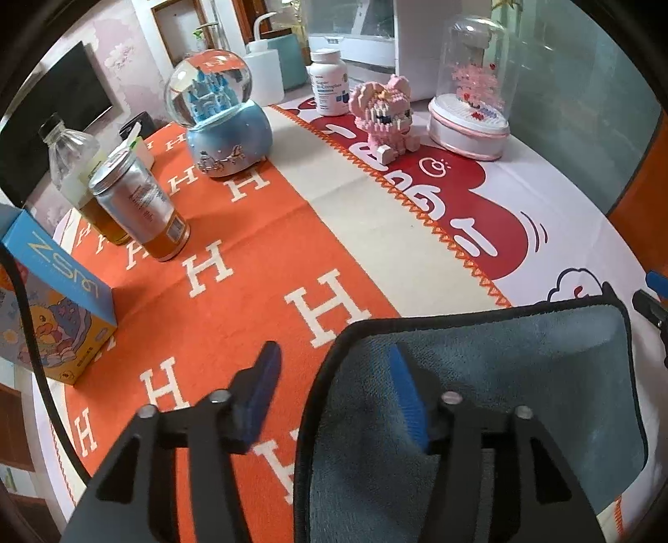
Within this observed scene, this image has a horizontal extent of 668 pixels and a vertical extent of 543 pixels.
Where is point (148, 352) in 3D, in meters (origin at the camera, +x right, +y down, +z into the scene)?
(-0.159, 0.060, 0.174)

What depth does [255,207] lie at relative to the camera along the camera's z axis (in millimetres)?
232

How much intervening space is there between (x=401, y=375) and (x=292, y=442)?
89mm

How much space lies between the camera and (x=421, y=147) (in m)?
0.256

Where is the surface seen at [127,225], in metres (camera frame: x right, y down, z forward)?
(-0.179, -0.050, 0.167)

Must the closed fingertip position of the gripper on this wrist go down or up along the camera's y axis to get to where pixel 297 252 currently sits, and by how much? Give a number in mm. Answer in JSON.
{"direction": "up", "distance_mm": 59}

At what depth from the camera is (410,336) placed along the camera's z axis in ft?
0.472

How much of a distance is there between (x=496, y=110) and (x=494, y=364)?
11.60 inches

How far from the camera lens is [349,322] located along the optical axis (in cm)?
17.0

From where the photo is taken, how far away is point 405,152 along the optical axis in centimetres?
25.2

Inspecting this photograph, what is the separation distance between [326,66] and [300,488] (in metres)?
0.414

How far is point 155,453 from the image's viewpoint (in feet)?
0.161

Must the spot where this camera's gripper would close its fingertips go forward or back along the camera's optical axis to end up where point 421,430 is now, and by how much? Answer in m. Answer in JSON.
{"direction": "back", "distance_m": 0.062}

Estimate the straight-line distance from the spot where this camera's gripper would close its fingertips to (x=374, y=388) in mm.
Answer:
33

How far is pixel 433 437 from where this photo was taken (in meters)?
0.062

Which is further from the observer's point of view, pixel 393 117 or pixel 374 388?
pixel 393 117

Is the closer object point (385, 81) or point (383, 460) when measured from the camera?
point (383, 460)

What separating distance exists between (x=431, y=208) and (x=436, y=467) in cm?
19.9

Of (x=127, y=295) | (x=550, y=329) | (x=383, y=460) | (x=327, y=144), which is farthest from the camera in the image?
(x=327, y=144)

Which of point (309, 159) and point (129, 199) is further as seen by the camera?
point (309, 159)

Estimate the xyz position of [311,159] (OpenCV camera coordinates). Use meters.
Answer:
(-0.024, -0.136, 0.259)

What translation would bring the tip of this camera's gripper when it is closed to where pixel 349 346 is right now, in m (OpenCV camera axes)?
(0.010, 0.001, 0.012)

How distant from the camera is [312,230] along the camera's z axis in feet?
0.688

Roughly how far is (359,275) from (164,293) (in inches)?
6.89

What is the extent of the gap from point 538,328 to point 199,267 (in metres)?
0.274

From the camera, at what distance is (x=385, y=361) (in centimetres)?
13.8

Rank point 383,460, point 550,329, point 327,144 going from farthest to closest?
1. point 327,144
2. point 550,329
3. point 383,460
